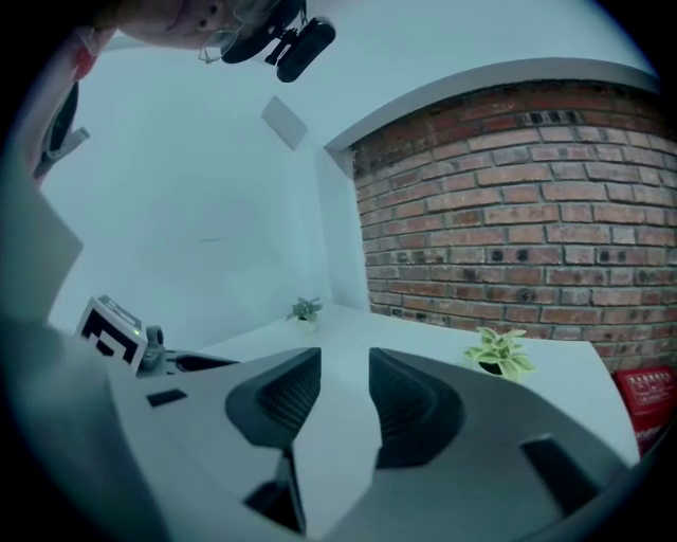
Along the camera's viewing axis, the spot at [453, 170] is 40.2 cm out.
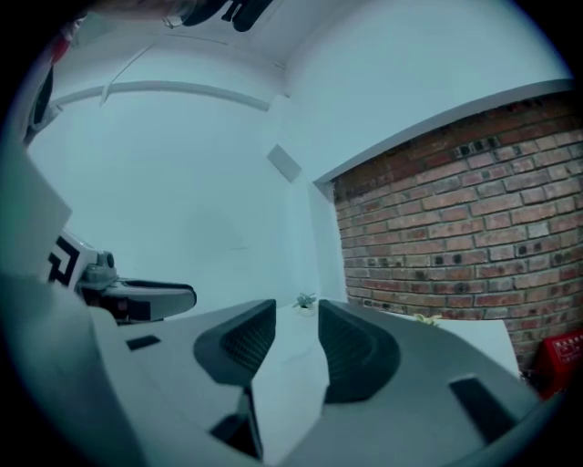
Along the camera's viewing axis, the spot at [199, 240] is 54.3 cm out.
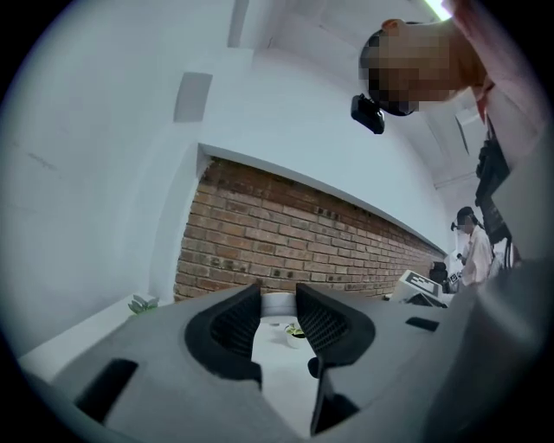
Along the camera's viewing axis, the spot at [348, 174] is 73.3 cm out.
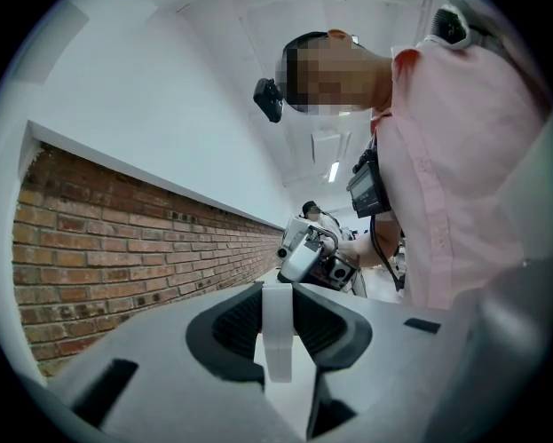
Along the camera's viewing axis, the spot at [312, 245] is 16.6 cm out.
